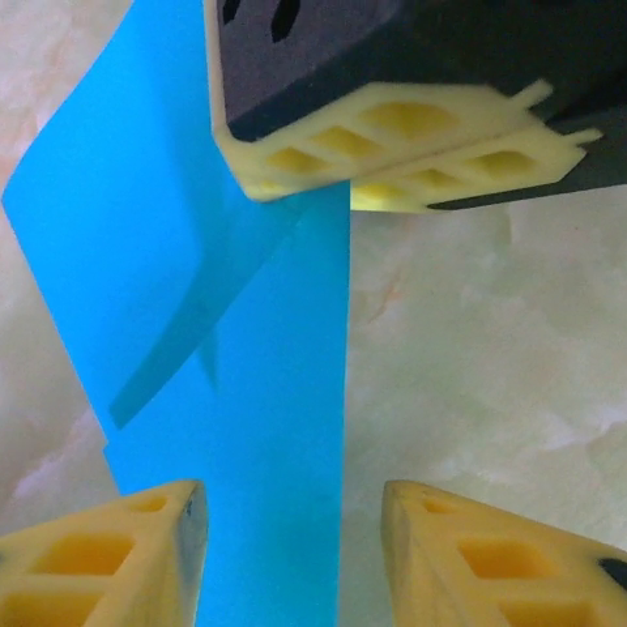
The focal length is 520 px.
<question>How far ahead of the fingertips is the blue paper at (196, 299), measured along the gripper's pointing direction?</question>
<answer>roughly 4.6 centimeters</answer>
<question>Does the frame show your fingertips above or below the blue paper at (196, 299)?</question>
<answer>below</answer>
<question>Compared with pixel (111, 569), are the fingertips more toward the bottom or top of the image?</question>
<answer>top</answer>
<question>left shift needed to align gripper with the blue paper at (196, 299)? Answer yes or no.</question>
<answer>yes</answer>
